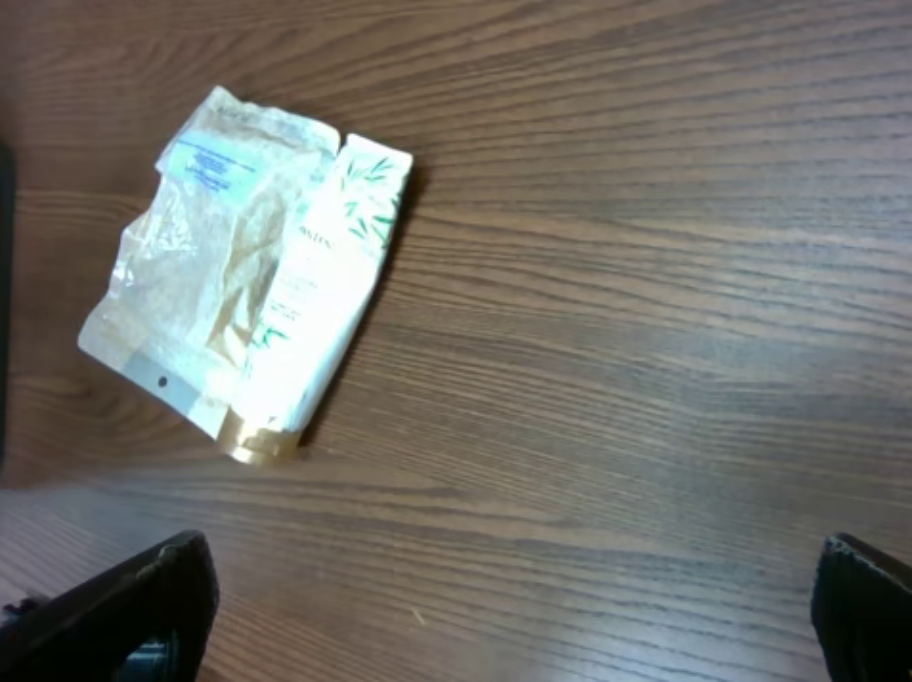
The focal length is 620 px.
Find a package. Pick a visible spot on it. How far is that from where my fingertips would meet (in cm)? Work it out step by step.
Where the fingertips would meet: at (509, 568), depth: about 9.5 cm
Package: at (262, 190), depth: about 40.1 cm
Ahead = object depth - fingertip depth = 40.1 - 9.5 = 30.6 cm
Right of the fingertips: about -16.0 cm
Down from the fingertips: about -13.3 cm
Straight-line distance = sqrt(ahead^2 + right^2 + down^2) = sqrt(30.6^2 + (-16.0)^2 + (-13.3)^2) = 37.0 cm
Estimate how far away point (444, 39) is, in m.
0.375
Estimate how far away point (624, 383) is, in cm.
32.7
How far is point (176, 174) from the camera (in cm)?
42.2
